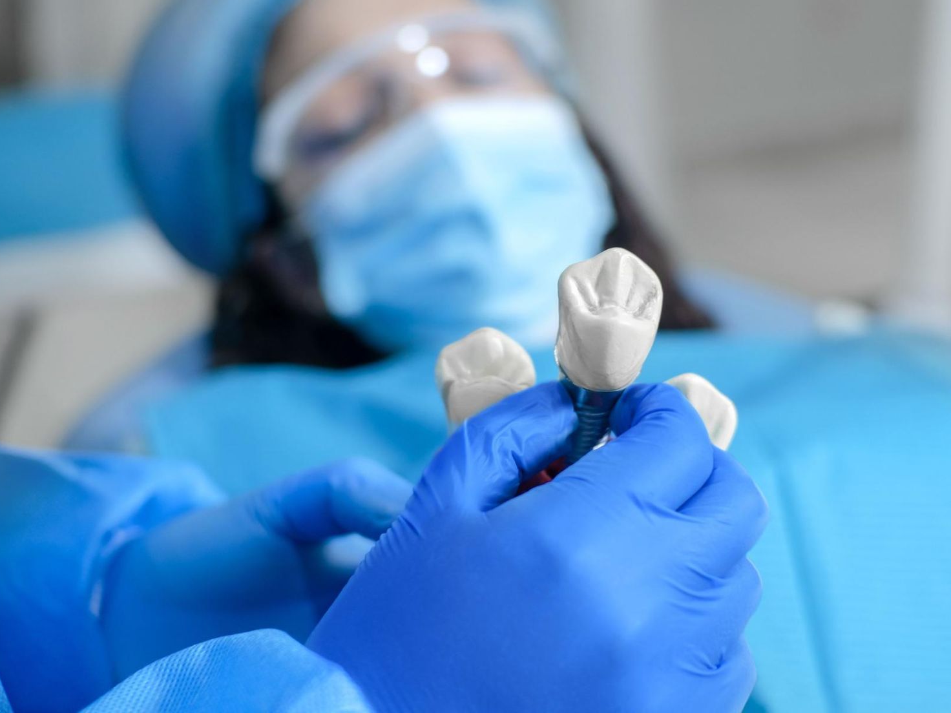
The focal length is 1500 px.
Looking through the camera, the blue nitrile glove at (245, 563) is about 0.499 m away.
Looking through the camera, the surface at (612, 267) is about 0.425 m away.
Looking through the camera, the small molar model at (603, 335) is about 0.416 m away.
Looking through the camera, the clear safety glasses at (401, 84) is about 0.702 m away.
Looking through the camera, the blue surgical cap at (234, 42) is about 0.763 m away.
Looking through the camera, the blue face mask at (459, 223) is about 0.670 m away.
